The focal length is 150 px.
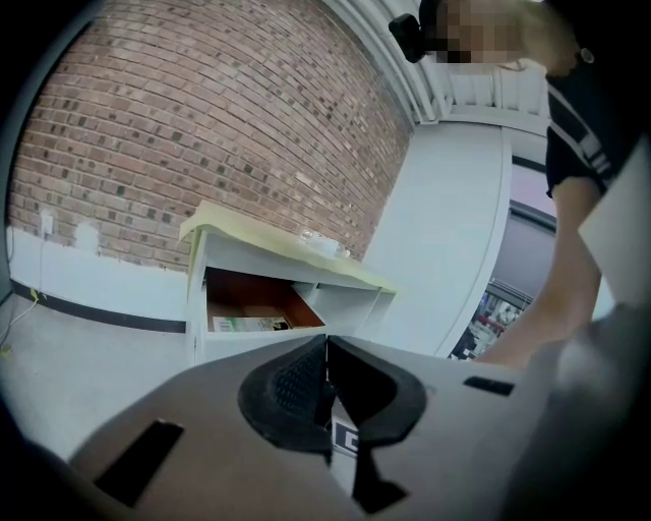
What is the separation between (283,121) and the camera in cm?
66.2

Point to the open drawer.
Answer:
(244, 344)

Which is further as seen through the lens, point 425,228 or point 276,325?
point 425,228

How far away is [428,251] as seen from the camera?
1.21 meters

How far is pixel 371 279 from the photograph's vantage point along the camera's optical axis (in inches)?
21.58

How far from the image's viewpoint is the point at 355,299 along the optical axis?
0.94 meters

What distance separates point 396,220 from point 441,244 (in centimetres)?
51.3

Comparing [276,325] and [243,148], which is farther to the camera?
[243,148]

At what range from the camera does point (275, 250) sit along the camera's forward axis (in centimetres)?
25.5

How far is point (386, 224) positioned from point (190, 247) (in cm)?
163.6

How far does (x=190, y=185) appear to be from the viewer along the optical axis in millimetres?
531

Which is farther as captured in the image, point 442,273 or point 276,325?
point 442,273

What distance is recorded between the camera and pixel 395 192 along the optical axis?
152.8 centimetres

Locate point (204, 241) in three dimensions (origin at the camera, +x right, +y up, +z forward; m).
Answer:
(-0.225, 0.036, 0.247)

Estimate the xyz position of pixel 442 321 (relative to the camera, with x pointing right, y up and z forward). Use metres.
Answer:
(0.968, -0.492, 1.030)

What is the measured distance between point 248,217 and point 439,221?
1.52 metres

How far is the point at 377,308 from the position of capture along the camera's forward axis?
1059 millimetres

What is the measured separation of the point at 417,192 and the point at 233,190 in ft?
5.26
